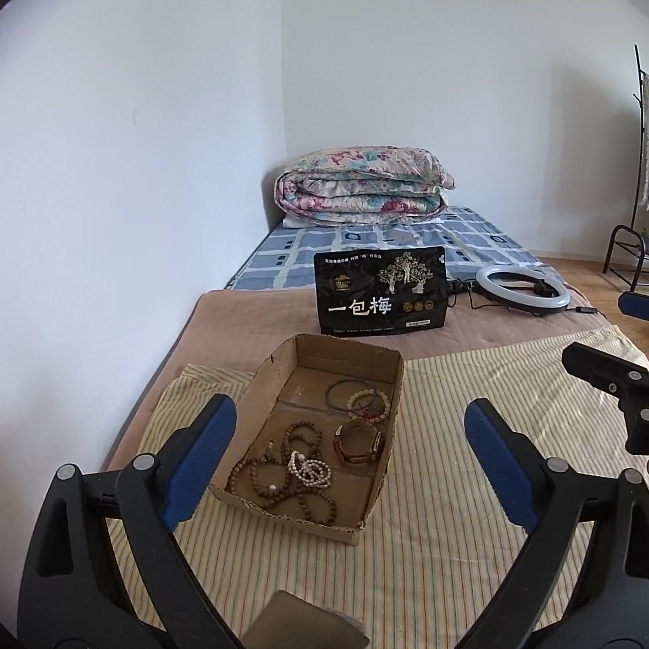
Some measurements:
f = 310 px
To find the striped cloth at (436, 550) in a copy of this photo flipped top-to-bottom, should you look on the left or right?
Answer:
right
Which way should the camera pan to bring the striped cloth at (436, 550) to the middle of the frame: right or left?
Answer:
right
